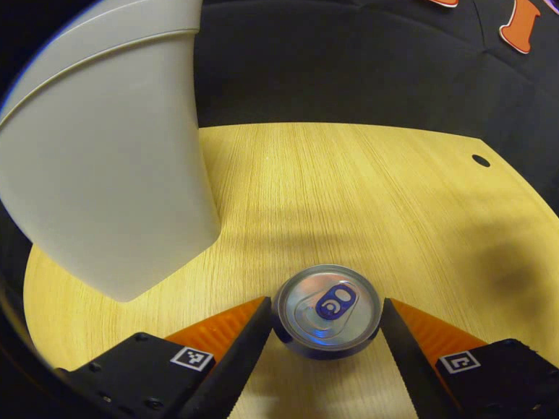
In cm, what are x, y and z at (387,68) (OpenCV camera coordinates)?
(18.9, -31.3, 33.1)

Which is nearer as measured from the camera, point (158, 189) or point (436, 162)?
point (158, 189)

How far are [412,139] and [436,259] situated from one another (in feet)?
1.108

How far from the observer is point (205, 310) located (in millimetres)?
223

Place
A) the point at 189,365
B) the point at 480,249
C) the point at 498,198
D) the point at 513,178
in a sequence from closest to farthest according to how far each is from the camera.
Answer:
1. the point at 189,365
2. the point at 480,249
3. the point at 498,198
4. the point at 513,178

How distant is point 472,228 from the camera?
0.862 feet

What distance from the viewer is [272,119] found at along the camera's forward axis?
1.507 ft

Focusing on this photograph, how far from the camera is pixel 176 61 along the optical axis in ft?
0.408

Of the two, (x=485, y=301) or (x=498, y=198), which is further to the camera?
(x=498, y=198)

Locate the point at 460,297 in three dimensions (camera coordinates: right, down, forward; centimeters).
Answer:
(21.0, 12.5, 19.6)

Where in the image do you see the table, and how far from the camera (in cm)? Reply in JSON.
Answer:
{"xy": [369, 191], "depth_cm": 32.9}

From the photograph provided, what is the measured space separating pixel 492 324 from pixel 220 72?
1.975 feet

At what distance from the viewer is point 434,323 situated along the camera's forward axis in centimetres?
9.5

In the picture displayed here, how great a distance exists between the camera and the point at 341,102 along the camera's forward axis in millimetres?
419

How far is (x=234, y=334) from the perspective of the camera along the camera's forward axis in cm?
10.6

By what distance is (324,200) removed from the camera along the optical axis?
0.321 meters

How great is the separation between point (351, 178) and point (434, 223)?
15.2cm

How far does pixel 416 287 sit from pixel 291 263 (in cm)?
15.0
